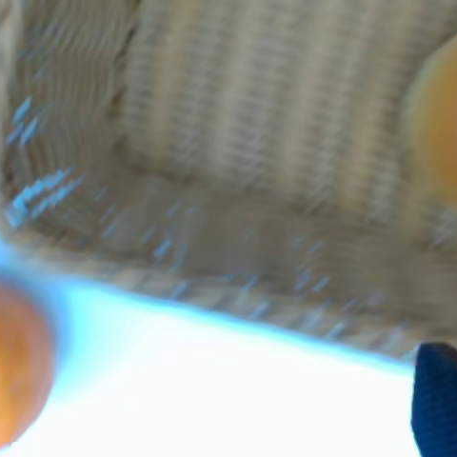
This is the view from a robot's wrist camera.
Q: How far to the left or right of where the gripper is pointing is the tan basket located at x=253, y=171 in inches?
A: 1.0 inches to the right
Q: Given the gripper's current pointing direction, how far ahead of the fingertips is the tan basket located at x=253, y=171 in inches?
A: 4.7 inches
